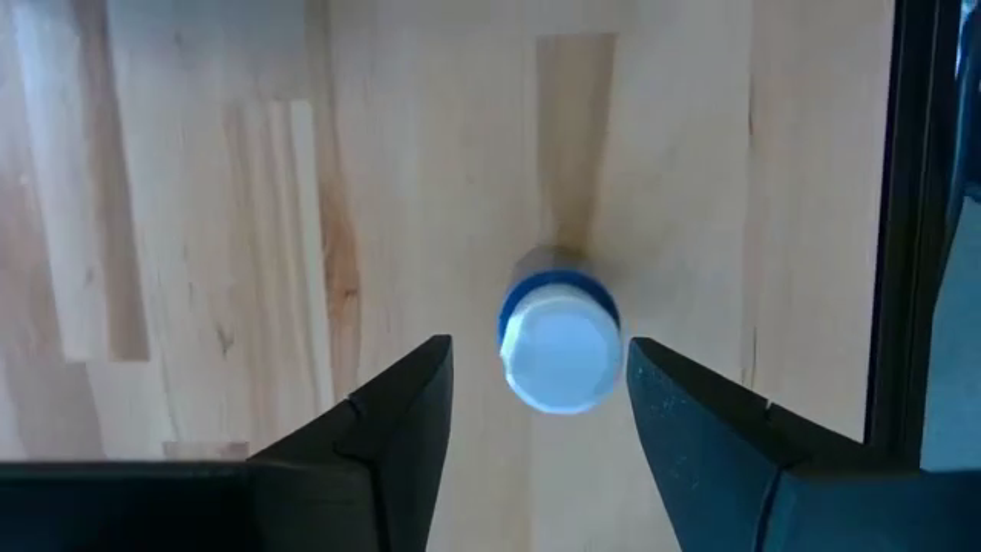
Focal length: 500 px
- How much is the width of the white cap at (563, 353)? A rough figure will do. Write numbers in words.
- One inch.
